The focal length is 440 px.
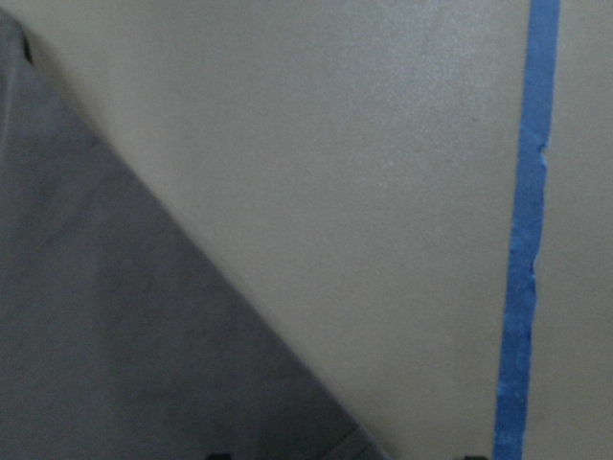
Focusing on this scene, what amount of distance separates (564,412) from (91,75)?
20.5 centimetres

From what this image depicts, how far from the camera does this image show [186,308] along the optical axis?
15.8cm

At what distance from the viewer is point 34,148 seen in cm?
16.6

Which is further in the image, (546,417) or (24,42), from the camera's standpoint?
(24,42)

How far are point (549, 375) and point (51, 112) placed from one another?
7.89 inches

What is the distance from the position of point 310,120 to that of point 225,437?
116mm

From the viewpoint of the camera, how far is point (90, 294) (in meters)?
0.161

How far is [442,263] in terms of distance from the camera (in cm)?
15.3

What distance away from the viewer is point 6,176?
6.51 inches

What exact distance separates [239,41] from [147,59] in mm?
35

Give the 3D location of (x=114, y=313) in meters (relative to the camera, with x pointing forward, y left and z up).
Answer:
(0.160, 0.070, -0.031)

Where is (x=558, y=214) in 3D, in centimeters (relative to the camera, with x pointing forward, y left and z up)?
(14.9, -8.5, 0.5)

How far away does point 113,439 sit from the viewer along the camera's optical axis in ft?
0.516

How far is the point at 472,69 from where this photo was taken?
0.155m

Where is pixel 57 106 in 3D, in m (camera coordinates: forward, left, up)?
(0.166, 0.094, 0.046)

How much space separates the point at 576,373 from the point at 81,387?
0.561ft

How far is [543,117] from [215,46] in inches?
4.67

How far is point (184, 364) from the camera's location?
0.157m

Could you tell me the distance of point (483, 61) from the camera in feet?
0.509
